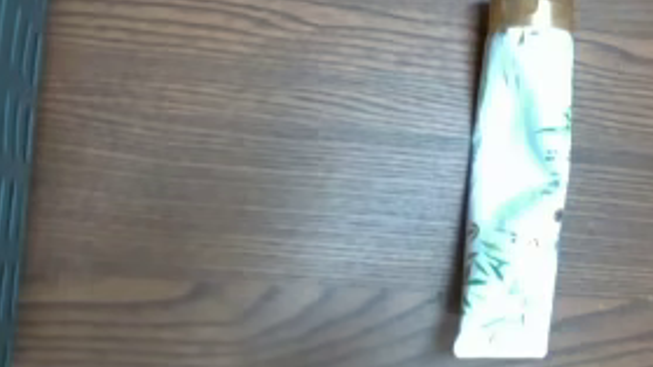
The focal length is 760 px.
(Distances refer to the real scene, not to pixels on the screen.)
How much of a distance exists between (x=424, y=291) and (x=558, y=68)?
147mm

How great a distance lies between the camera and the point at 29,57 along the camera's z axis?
0.39 meters

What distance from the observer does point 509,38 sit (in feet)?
1.34

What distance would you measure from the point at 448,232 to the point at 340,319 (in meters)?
0.08

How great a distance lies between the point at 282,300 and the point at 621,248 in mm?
204

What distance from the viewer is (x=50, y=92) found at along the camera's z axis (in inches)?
17.39

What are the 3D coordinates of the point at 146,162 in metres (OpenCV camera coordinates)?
(-0.095, -0.011, 0.440)

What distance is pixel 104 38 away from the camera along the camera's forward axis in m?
0.45

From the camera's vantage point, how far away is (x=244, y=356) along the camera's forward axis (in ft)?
1.42

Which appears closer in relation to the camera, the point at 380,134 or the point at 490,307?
the point at 490,307

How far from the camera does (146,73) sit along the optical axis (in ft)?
1.46

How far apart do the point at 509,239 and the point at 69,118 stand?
24.5cm

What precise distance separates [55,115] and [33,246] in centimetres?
7.1

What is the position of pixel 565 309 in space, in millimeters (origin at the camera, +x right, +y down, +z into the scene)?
(143, 76, 439)

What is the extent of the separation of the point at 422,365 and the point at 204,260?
5.33 inches

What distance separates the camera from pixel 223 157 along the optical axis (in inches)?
17.37

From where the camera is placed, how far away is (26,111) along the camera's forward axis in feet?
1.30

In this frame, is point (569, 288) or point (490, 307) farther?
point (569, 288)

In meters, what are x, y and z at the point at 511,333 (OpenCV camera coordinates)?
(0.102, 0.082, 0.406)

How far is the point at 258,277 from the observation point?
436 mm

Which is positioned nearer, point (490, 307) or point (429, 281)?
point (490, 307)
